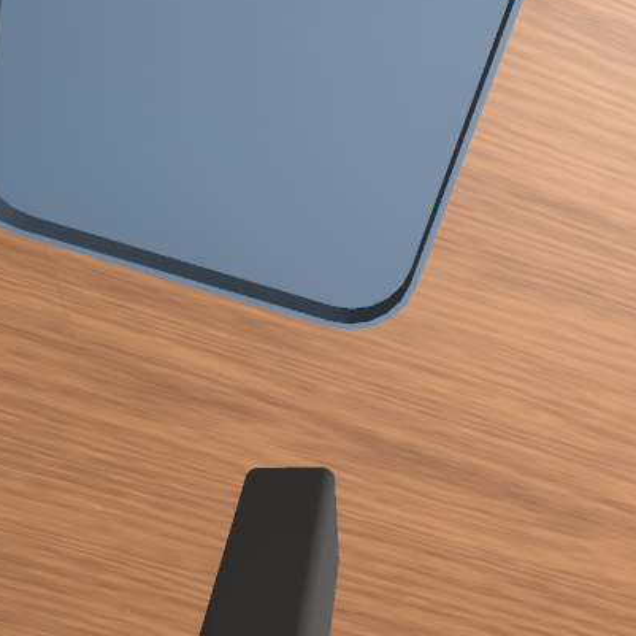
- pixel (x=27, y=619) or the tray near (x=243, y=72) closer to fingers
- The tray near (x=243, y=72).
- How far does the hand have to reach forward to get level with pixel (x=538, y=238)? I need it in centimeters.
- About 28.4 cm.
